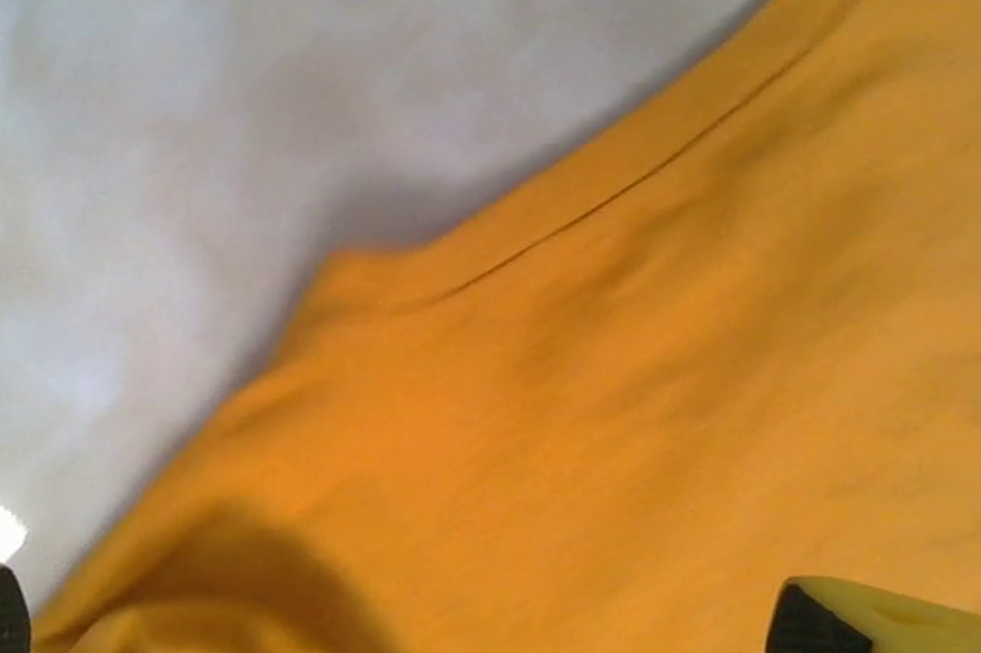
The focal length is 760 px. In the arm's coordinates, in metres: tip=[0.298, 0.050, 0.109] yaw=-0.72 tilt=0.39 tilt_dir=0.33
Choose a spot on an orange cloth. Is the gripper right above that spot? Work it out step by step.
Orange cloth: at (483, 546)
Spot straight below the gripper: (319, 430)
Error right in the picture ≈ 0.042 m
Error up in the picture ≈ -0.033 m
Picture right, in the arm's axes = (cos(yaw), sin(yaw)) = (cos(-0.72), sin(-0.72)) = (0.752, -0.659)
Picture up, in the arm's axes = (-sin(yaw), cos(yaw)) = (0.659, 0.752)
Move = error right · picture right + error up · picture up = 0.042 · (0.752, -0.659) + (-0.033) · (0.659, 0.752) = (0.010, -0.052) m
Target = tip + move = (0.298, 0.050) + (0.010, -0.052) = (0.308, -0.002) m
Length of the move = √(0.010² + (-0.052)²) = 0.053 m
Lined up (within 0.02 m)? 0.053 ≥ 0.02, so no
